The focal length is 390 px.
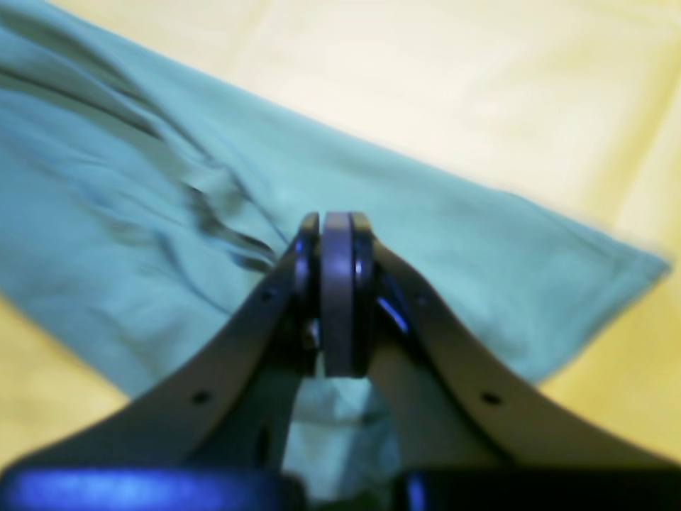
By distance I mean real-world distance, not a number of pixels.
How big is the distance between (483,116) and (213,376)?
21.7cm

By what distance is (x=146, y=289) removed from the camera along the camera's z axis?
21.5cm

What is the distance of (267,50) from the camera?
0.248 m

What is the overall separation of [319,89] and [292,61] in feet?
0.090

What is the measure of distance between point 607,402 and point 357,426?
0.409 ft

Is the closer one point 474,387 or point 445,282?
point 474,387

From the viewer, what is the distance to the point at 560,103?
22.3cm

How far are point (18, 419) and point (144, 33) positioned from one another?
0.812 feet

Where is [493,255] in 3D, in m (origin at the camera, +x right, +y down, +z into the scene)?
(0.082, 0.000, 0.208)

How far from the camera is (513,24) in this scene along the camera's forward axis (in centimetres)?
23.7

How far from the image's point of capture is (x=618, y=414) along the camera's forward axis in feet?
0.622

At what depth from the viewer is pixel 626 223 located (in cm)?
20.6

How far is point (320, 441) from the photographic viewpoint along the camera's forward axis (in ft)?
0.648

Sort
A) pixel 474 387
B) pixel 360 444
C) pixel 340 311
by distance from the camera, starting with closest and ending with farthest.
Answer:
pixel 474 387 < pixel 340 311 < pixel 360 444

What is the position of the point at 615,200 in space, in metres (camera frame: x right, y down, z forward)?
(0.149, -0.030, 0.209)

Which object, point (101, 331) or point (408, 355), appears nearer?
point (408, 355)

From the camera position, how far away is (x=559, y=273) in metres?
0.202

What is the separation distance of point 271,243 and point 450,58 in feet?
0.511

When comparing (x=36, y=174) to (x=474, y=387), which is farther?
(x=36, y=174)

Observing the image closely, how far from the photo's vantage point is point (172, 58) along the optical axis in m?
0.253

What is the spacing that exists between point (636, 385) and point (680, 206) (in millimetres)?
99

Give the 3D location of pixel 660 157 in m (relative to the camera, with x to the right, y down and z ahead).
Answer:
(0.177, -0.054, 0.212)

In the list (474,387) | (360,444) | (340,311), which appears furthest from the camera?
(360,444)
